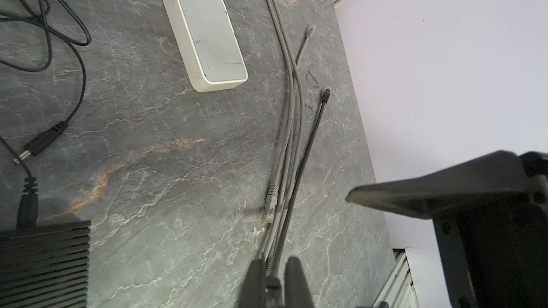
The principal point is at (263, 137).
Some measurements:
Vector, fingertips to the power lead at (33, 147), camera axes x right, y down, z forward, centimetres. (-14.7, -4.4, 5.8)
